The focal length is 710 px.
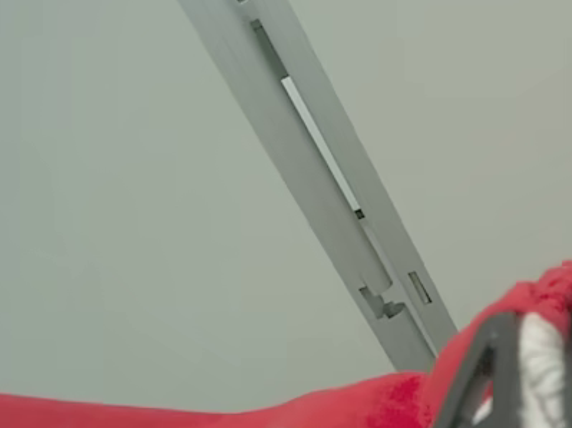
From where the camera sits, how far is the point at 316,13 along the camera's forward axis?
0.584 metres

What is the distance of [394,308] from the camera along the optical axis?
65.2 cm

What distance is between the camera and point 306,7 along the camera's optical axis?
0.586 meters

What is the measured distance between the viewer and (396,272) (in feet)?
2.090

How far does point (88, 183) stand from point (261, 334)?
0.673ft

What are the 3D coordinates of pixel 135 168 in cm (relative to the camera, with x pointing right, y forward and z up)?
(-12.7, 70.1, 3.9)

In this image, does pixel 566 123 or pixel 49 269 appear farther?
pixel 49 269

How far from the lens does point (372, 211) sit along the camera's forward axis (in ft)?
2.053

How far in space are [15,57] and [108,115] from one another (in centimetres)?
9.0

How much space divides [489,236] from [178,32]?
0.303m

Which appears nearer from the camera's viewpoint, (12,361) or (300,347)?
(300,347)

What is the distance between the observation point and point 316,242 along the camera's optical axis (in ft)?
2.162

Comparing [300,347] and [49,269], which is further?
[49,269]

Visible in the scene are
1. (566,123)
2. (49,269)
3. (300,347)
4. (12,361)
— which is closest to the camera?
(566,123)

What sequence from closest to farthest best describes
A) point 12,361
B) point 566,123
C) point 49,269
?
1. point 566,123
2. point 49,269
3. point 12,361

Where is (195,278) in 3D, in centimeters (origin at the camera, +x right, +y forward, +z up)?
(-8.1, 72.2, -6.2)

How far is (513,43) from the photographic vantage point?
528 millimetres

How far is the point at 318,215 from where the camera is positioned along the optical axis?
64.8cm

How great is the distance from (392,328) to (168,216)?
0.743 ft

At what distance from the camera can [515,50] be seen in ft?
1.736

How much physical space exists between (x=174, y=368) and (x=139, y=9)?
0.347 m

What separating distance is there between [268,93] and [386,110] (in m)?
0.100

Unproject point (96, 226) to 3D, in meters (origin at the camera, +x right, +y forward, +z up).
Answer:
(-0.168, 0.742, -0.014)
